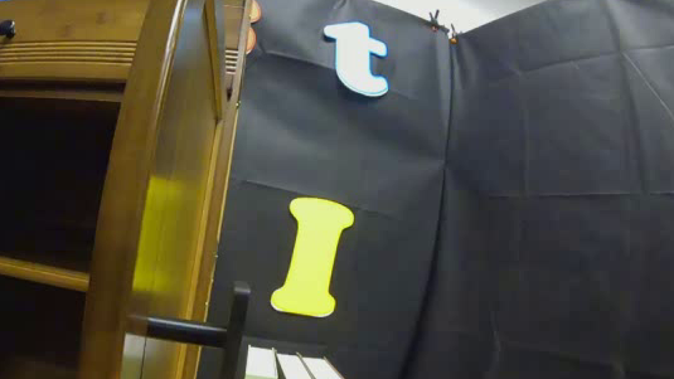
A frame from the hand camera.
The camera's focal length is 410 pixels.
The camera is separated from the surface at [175, 0] by 16.1 cm.
The Euclidean distance from the surface at [427, 309] to the surface at [271, 355] measures 53.0 cm.
The distance from the camera to the surface at [35, 178] is 54.4 cm.
